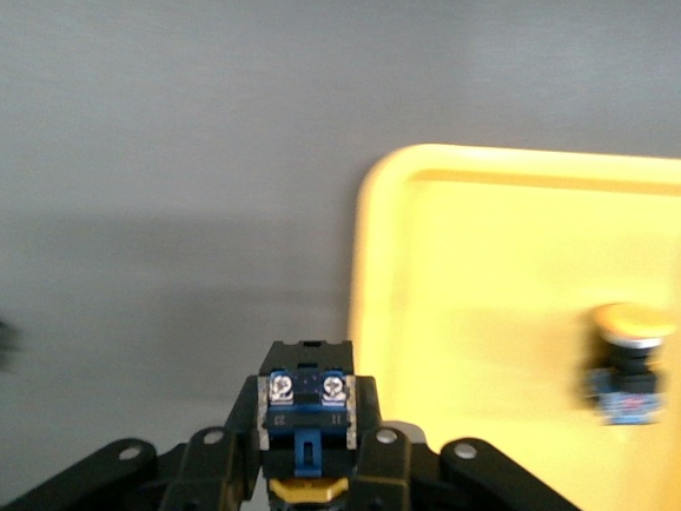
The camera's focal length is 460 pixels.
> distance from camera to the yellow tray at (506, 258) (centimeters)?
Depth: 31.0 cm.
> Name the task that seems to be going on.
moving push-button switches to or from a tray
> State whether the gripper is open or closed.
The gripper is closed around a push-button switch.
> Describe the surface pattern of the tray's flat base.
plain and smooth
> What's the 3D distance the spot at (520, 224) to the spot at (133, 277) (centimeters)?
Somewhere around 27.2 cm.
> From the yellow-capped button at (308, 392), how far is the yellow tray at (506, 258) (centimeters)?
Just about 21.8 cm.
